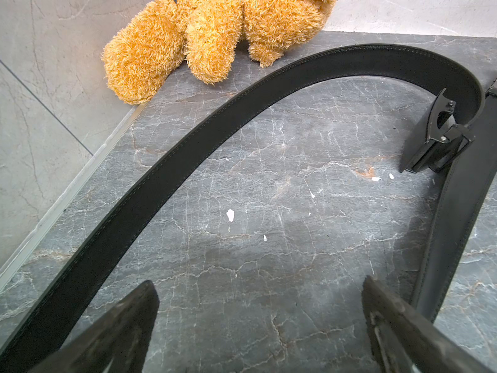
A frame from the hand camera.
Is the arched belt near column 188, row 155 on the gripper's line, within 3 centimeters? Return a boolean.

false

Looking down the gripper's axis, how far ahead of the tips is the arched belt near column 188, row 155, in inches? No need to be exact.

5 inches.

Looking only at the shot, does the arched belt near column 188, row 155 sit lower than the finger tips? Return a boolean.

False.

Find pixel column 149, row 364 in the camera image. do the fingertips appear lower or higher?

The fingertips are higher in the camera image.

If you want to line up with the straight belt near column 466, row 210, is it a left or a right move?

The answer is right.

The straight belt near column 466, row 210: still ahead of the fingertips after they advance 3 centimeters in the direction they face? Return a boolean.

true

